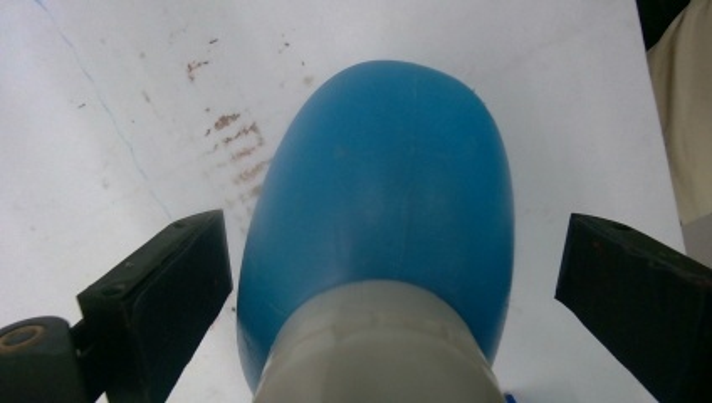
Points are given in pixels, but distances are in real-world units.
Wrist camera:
distance the spot at (523, 382) to the spot at (615, 167): 16.1 cm
distance the spot at (71, 49) to the spot at (650, 229): 37.4 cm
distance the spot at (52, 215) to the spot at (336, 146): 23.6 cm
